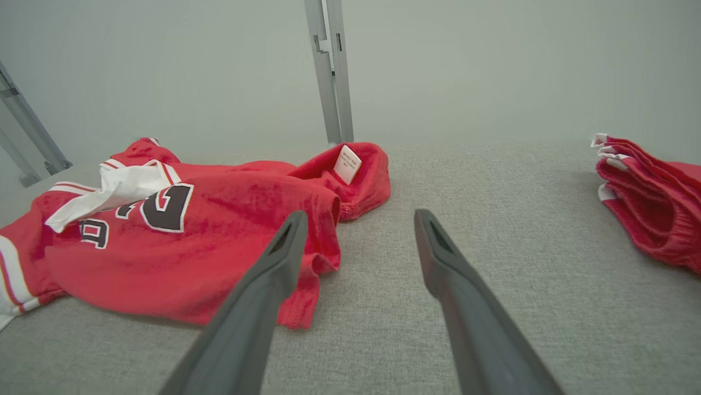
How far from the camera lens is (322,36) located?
0.61 m

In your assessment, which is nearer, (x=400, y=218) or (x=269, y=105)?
(x=400, y=218)

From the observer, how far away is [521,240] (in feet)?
0.73

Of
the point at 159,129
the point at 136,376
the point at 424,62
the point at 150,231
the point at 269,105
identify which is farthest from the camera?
the point at 159,129

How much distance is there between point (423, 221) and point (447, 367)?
108 mm

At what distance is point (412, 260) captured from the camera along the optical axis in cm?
21.4

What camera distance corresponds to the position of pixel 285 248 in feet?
0.29

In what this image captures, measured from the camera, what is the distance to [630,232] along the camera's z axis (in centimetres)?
21.3

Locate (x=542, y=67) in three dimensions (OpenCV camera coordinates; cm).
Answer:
(42.6, -28.3, 57.5)

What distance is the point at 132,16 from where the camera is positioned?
2.093 ft

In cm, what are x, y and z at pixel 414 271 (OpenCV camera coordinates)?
(5.1, 5.8, 20.5)

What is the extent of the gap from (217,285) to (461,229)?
201 millimetres

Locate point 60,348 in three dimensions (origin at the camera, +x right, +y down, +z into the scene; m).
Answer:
(-0.212, 0.112, 0.184)

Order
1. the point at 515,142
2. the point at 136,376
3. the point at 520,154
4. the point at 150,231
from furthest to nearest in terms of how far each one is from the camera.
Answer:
the point at 515,142 > the point at 520,154 > the point at 150,231 > the point at 136,376

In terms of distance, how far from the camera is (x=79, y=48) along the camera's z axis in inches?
27.51

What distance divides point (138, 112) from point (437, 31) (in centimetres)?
85.6

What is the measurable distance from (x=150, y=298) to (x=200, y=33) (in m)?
0.69

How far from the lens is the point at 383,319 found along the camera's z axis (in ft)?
0.58

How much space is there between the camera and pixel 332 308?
0.617ft

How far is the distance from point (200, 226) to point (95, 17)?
825 millimetres

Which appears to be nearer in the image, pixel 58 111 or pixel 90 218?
pixel 90 218

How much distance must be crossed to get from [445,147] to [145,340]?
392mm

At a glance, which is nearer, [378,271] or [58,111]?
[378,271]
